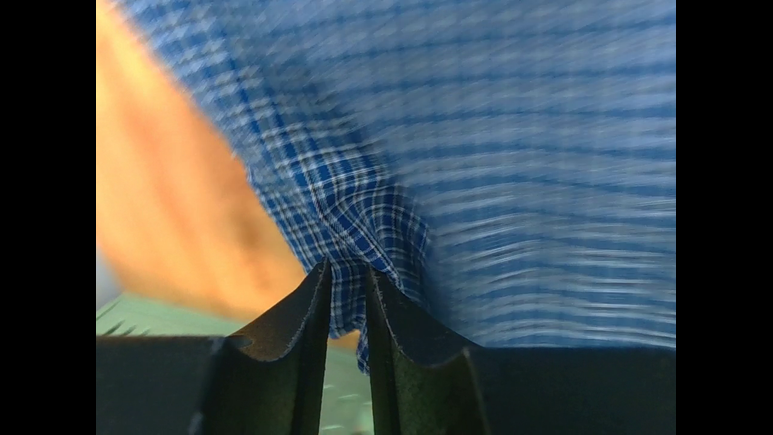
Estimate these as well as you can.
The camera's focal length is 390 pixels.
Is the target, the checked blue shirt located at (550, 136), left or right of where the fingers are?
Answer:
Right.
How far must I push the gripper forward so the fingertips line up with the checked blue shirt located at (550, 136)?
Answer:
0.3 inches.
